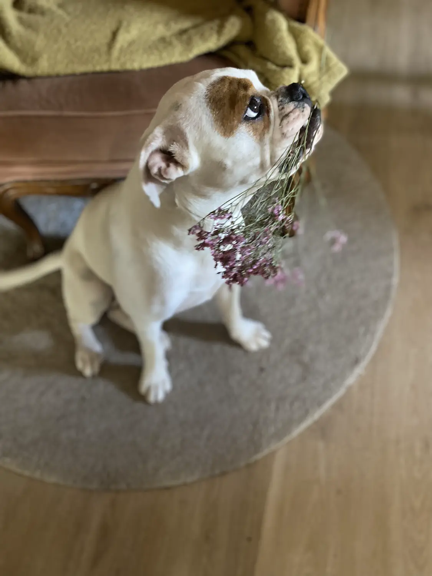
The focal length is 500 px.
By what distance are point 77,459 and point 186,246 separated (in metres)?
0.81

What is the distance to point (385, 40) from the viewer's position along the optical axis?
2.48 m

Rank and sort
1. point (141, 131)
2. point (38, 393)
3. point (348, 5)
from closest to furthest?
point (141, 131) → point (38, 393) → point (348, 5)

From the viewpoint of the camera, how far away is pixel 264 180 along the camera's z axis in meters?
0.99

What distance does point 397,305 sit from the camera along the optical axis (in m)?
1.75

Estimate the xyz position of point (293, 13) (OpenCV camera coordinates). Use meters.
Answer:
(0.22, -0.77, 1.40)

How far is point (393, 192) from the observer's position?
2.01 metres

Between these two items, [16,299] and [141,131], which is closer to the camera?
[141,131]

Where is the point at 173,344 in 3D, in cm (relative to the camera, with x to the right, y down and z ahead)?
(-14, 19, 170)

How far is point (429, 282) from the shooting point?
5.91 feet

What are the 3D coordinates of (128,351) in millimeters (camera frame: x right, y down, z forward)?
(-296, 214, 1696)

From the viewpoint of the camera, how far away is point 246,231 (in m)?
0.95

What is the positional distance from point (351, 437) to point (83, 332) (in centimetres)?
90

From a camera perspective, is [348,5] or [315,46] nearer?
[315,46]

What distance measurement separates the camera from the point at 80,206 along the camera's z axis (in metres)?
2.00

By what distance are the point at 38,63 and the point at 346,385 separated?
1.31 m

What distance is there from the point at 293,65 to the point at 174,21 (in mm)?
369

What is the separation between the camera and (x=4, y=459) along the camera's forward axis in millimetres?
1511

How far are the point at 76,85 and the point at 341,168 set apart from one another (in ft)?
3.75

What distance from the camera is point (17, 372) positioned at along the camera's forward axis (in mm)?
1661

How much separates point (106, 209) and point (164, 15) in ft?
2.11

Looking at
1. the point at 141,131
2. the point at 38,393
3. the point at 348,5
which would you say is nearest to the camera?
the point at 141,131

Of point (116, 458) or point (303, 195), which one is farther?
point (303, 195)
